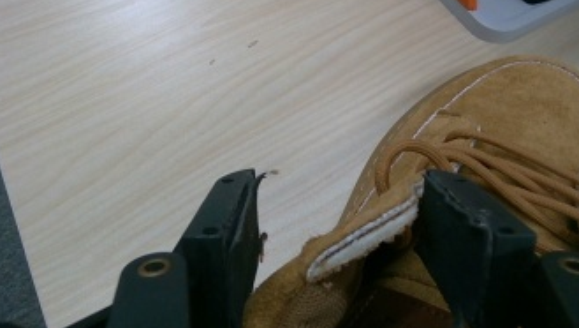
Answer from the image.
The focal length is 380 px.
**camera to the surface at (x=85, y=22) longer than camera to the surface at (x=224, y=129)? (Y/N)**
Y.

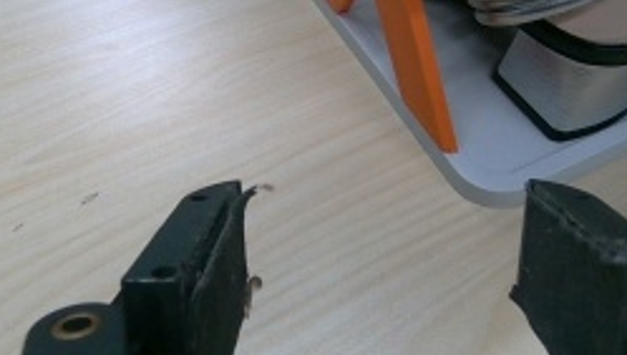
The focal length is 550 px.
**camera to the surface at (x=232, y=293) longer than camera to the surface at (x=333, y=1)? (Y/N)**
N.

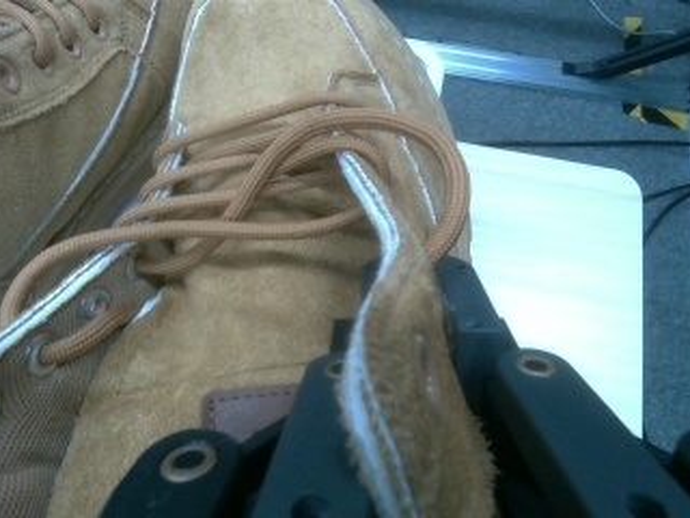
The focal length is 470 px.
**camera to the surface at (x=622, y=100) longer than camera to the surface at (x=675, y=339)? (Y/N)**
Y.

